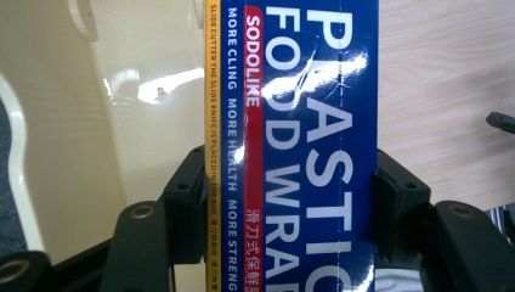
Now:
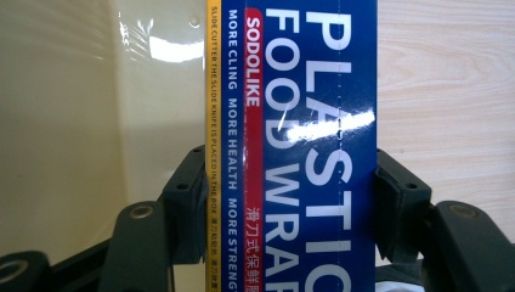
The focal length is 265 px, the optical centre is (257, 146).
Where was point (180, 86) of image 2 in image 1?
[156, 125]
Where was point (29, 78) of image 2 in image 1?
[52, 141]
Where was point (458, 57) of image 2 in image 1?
hidden
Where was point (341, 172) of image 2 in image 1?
moved
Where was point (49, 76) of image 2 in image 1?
[63, 137]
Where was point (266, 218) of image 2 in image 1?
moved
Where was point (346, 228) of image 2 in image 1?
moved
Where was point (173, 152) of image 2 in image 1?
[158, 174]
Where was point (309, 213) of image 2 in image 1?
moved
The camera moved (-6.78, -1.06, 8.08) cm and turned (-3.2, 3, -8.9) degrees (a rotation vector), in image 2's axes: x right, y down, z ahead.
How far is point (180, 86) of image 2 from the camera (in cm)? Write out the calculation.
In image 1: (156, 125)
Lens distortion: small
Corrected for the turn = (156, 125) rotated by (3.2, -3, 8.9) degrees = (145, 92)
Parallax in x = 145 - 180 = -35 px
Pixels from centre = 145 - 257 = -112 px
Depth = (focal length · move right - pixels from centre · move ahead) / parallax = (265 · (-6.78) - (-112) · 8.08) / (-35) = (-1796.7 - (-904.96)) / (-35) = -891.74 / (-35) = 25.5 cm
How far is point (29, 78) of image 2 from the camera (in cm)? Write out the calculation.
In image 1: (52, 141)
Lens distortion: small
Corrected for the turn = (52, 141) rotated by (3.2, -3, 8.9) degrees = (32, 91)
Parallax in y = 91 - 78 = 13 px
Pixels from centre = 91 - 146 = -55 px
Depth = (focal length · move down - pixels from centre · move ahead) / parallax = (265 · (-1.06) - (-55) · 8.08) / 13 = (-280.9 - (-444.4)) / 13 = 163.5 / 13 = 12.6 cm
